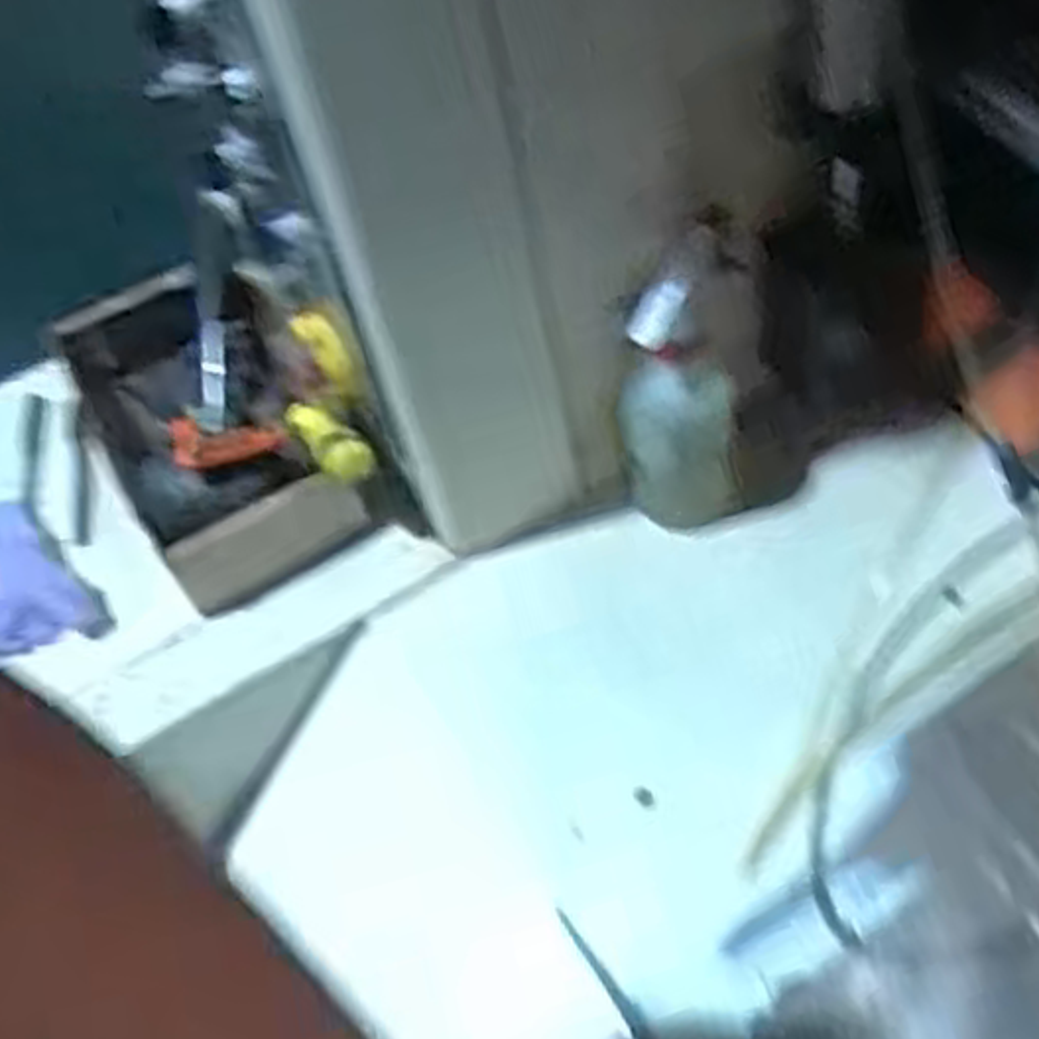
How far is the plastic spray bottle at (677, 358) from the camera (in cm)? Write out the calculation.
Edge pixels: (685, 230), (690, 532)
Real span ≈ 19.4 cm
Span in pixels = sqrt((690 - 685)^2 + (532 - 230)^2) = 302 px
Focal length ≈ 1400 px
Distance from the camera = focal length * real span / span in pixels = 1400 * 19.4 / 302 = 89.9 cm
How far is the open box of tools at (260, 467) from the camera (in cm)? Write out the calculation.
Edge pixels: (123, 292), (307, 571)
Real span ≈ 23.4 cm
Span in pixels = sqrt((307 - 123)^2 + (571 - 292)^2) = 334 px
Distance from the camera = focal length * real span / span in pixels = 1400 * 23.4 / 334 = 98.1 cm
